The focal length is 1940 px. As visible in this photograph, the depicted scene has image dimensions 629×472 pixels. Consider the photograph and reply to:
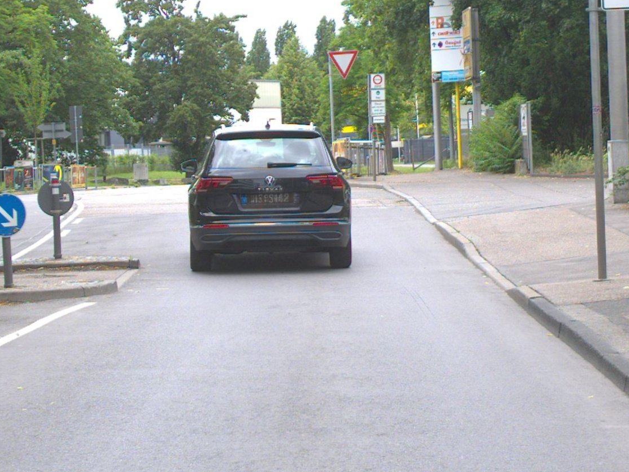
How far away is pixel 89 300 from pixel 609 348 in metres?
6.53

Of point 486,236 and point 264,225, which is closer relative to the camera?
point 264,225

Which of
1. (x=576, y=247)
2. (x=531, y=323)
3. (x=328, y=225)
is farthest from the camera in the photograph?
(x=576, y=247)

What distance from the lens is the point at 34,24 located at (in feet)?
244

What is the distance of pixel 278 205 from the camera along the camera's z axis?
2060 centimetres

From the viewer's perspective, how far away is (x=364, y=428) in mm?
10477

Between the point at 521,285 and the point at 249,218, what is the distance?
10.2 ft

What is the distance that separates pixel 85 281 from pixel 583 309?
21.6 feet

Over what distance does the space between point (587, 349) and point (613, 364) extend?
1186 millimetres

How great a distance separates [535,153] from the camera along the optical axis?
44.6m

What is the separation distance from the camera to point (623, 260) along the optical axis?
20.5 metres

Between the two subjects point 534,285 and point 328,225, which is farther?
point 328,225

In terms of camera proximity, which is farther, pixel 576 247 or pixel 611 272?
pixel 576 247

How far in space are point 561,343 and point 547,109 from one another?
1278 inches

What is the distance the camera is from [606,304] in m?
16.0

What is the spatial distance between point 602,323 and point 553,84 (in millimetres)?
33222

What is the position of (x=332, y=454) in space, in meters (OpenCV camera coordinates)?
(0.09, 1.09, 9.73)

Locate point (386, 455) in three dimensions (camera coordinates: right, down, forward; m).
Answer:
(0.35, 1.07, 9.59)

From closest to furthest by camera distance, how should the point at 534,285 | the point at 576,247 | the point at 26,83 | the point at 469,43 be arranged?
the point at 534,285 → the point at 576,247 → the point at 469,43 → the point at 26,83

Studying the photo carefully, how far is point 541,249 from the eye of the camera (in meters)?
22.8

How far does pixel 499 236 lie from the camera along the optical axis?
24.8 m

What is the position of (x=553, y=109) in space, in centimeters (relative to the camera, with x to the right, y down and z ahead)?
(577, -304, 4698)

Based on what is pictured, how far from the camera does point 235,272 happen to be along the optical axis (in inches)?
840
